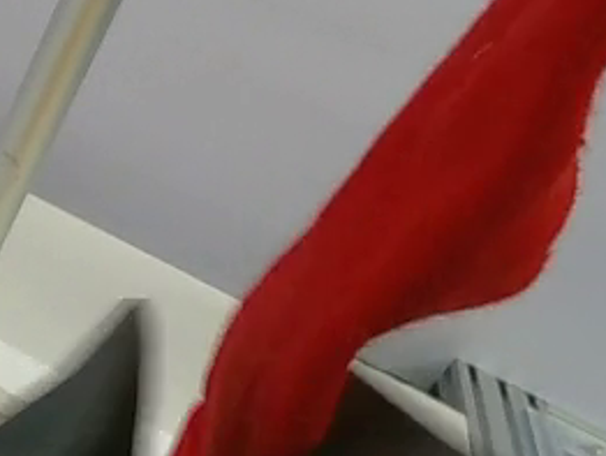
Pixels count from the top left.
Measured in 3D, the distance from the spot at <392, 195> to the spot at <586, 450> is 74.6 centimeters.
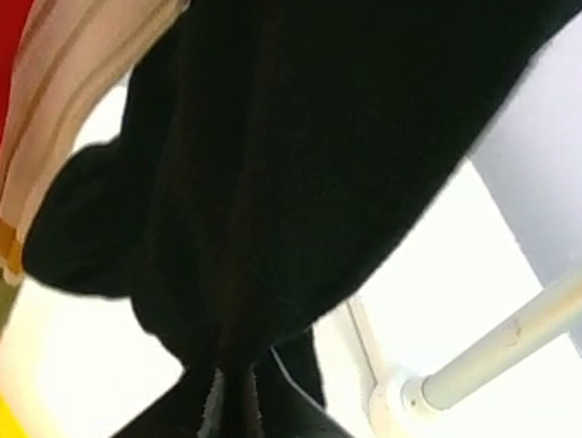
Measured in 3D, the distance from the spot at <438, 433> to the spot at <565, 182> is 32.2 centimeters.
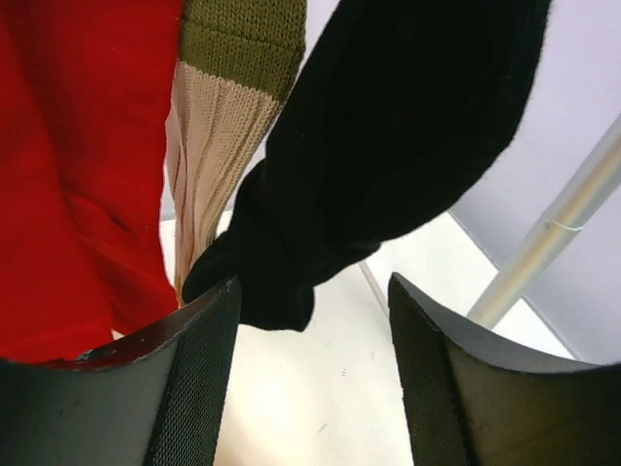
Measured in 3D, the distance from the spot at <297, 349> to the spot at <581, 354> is 38.9 centimeters.
